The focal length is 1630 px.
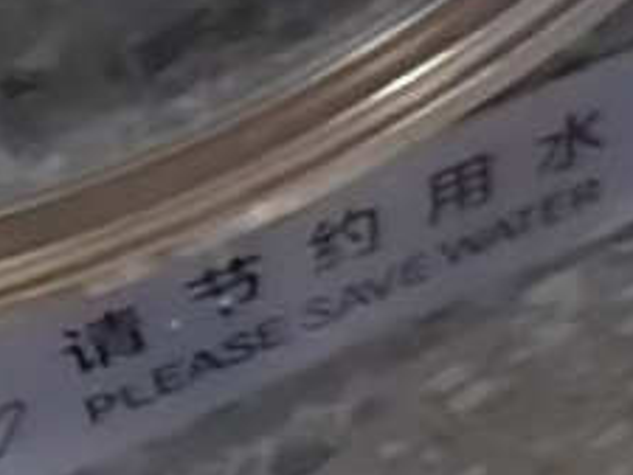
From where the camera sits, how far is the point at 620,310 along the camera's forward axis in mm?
588

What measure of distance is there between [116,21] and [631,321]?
27.0 centimetres

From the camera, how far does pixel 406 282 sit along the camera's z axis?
516 millimetres

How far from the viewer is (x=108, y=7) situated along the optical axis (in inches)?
15.56

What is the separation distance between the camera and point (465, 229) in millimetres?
510

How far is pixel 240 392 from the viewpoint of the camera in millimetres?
518

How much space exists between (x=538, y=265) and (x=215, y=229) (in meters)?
0.132

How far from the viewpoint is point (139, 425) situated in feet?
1.665

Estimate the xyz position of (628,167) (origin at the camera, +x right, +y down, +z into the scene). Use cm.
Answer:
(10.1, -2.3, 52.5)

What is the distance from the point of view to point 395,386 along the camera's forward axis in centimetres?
55.8

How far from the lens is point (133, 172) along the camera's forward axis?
43.5 centimetres

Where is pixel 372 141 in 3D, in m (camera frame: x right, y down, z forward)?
(0.016, -0.027, 0.464)

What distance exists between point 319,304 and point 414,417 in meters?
0.090

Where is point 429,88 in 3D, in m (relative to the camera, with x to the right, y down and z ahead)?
(0.032, -0.041, 0.457)

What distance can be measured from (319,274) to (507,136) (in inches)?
2.77

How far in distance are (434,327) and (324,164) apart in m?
0.101

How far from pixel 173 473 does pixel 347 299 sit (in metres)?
0.086

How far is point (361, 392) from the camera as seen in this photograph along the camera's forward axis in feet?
1.804
